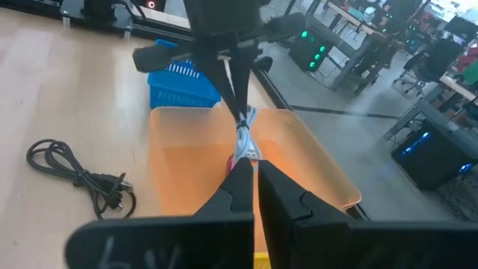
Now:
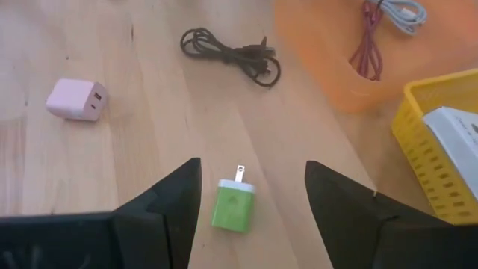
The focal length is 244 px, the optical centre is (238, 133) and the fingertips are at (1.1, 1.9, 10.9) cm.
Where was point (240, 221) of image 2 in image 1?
out of view
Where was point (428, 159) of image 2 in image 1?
out of view
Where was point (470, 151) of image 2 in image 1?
out of view
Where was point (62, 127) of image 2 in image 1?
out of view
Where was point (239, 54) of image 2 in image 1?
[94, 180]
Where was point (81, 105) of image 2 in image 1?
out of view
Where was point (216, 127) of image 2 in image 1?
out of view
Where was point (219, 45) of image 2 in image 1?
[74, 165]
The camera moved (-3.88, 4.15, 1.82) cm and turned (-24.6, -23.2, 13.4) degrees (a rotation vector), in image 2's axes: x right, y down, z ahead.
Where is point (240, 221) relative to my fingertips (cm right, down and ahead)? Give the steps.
Same point in image 1: out of view, so can't triangulate
Depth: about 18.3 cm
Right of the camera = (x - centre x) * depth / focal length = (240 - 238) * 18.3 / 244 = 0.1 cm
Down from the camera = (y - centre y) * depth / focal length = (221 - 133) * 18.3 / 244 = 6.6 cm
Offset = (right, down, depth) - fingertips = (0.1, 6.6, 18.3) - (1.1, 1.9, 10.9) = (-1.0, 4.7, 7.4) cm
Between the fingers? no
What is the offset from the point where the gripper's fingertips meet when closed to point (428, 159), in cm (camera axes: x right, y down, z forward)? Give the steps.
Same point in image 1: out of view, so can't triangulate
Depth: about 19.5 cm
Right of the camera: about 15.4 cm
Down from the camera: about 2.1 cm
Offset = (right, down, depth) - fingertips = (15.4, 2.1, 19.5) - (1.1, 1.9, 10.9) = (14.3, 0.2, 8.6) cm
Between the fingers? no
